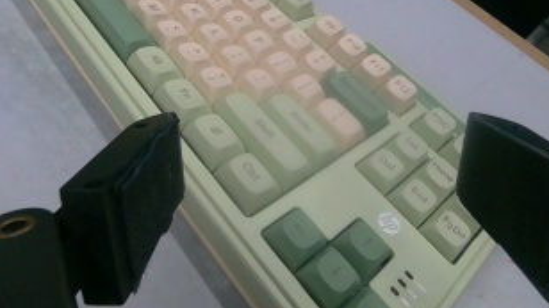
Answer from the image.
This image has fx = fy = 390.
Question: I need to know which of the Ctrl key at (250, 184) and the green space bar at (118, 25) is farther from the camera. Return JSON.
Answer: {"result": "green space bar"}

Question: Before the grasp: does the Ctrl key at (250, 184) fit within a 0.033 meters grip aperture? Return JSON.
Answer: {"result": true}

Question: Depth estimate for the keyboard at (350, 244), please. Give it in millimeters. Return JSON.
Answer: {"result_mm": 144}

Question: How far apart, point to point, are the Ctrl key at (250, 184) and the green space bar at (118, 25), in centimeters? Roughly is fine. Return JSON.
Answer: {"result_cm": 10}

